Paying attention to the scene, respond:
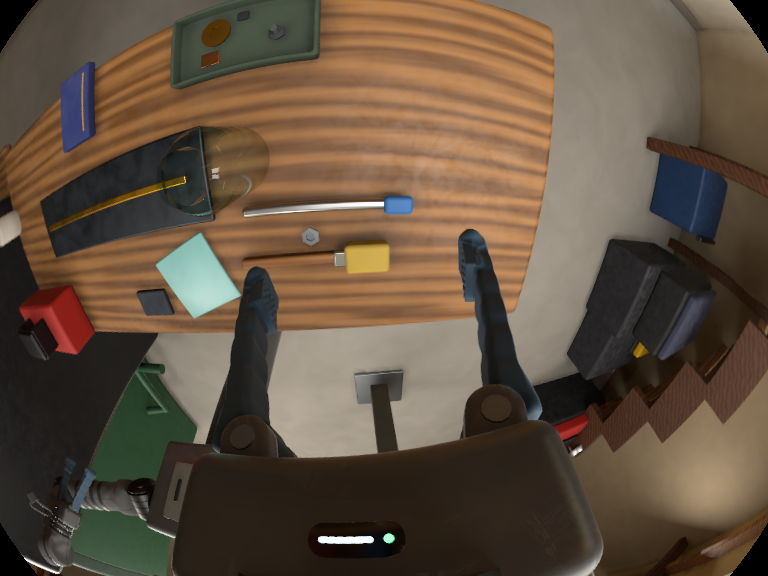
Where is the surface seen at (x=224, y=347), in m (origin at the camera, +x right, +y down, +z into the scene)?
(-1.116, 0.416, 1.643)

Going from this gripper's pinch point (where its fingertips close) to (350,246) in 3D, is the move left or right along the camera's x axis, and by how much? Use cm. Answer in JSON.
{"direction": "left", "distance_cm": 4.4}

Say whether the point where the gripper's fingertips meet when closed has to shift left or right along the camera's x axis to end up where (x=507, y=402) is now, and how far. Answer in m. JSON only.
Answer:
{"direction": "right", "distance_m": 0.048}

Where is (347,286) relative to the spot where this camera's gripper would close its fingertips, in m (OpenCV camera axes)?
(-0.059, 0.011, 0.363)

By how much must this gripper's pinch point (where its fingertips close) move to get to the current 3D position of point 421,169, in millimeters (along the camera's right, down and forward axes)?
(78, -190, 259)

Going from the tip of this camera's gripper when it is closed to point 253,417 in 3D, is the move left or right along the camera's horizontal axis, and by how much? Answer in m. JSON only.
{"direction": "left", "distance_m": 0.029}

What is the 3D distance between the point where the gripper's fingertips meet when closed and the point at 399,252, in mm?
344

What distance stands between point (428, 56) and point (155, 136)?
0.507m

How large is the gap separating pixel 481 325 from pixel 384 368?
1.880 metres

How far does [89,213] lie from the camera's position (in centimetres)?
33.0

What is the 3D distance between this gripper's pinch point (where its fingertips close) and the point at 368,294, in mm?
380

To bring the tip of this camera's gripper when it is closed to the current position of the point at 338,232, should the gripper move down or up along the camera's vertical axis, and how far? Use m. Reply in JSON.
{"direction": "up", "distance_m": 0.086}

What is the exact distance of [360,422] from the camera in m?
2.267

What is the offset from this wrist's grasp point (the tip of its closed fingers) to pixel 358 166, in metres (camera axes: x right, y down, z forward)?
(-0.029, -0.189, 0.245)

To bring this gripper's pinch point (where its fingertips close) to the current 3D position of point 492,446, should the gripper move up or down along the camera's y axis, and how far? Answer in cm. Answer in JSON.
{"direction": "down", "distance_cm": 4.8}

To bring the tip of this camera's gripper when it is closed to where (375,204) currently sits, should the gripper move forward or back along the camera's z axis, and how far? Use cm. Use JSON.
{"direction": "forward", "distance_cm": 26.6}

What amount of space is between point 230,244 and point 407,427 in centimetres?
249.0

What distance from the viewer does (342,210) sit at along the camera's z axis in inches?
18.01

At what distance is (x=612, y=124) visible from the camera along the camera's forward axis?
43.04 inches

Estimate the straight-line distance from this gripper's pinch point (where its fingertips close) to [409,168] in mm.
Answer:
324
